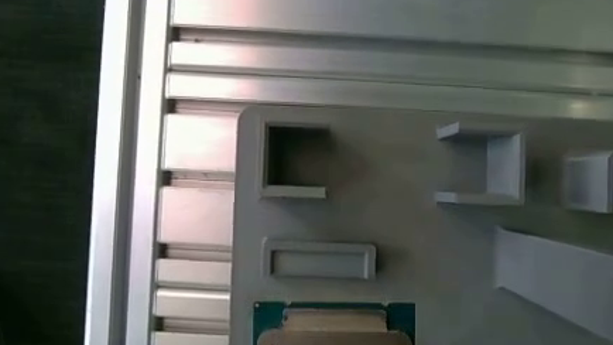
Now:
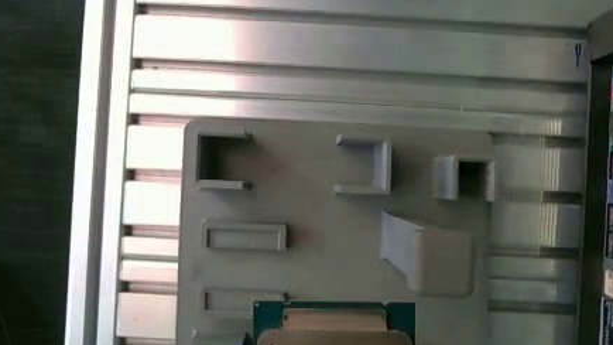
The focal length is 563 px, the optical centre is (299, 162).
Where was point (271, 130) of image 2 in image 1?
[356, 120]
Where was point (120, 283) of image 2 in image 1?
[153, 318]
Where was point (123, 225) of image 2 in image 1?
[157, 243]
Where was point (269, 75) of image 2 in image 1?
[344, 50]
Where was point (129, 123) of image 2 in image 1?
[165, 111]
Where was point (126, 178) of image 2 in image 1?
[161, 183]
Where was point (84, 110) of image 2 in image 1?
[106, 95]
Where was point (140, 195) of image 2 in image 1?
[179, 205]
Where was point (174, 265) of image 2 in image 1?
[224, 296]
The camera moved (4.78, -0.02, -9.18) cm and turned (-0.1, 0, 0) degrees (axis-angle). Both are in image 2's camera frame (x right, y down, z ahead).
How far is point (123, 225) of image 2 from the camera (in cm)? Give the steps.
In image 1: (157, 243)
Lens distortion: small
Corrected for the turn = (157, 243) rotated by (0.1, 0, 0) degrees = (157, 242)
Parallax in x = 157 - 123 = 34 px
Pixels from centre = 157 - 299 = -142 px
Depth = (focal length × move right - pixels from centre × move ahead) / parallax = (563 × 4.78 - (-142) × (-9.18)) / 34 = (2691.14 - 1303.56) / 34 = 1387.58 / 34 = 40.8 cm
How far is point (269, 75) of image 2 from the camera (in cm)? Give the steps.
In image 1: (344, 50)
Lens distortion: small
Corrected for the turn = (344, 50) rotated by (0.1, 0, 0) degrees = (344, 49)
Parallax in x = 344 - 269 = 75 px
Pixels from centre = 344 - 299 = 45 px
Depth = (focal length × move right - pixels from centre × move ahead) / parallax = (563 × 4.78 - 45 × (-9.18)) / 75 = (2691.14 - (-413.1)) / 75 = 3104.24 / 75 = 41.4 cm
